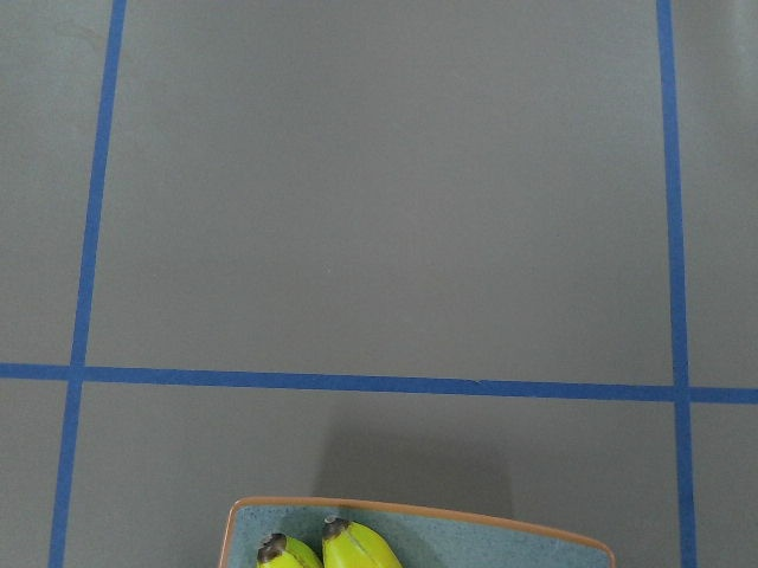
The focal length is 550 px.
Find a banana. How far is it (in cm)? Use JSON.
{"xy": [351, 543], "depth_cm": 28.5}
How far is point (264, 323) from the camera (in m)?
0.377
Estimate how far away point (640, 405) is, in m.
0.362
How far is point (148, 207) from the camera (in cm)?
39.0
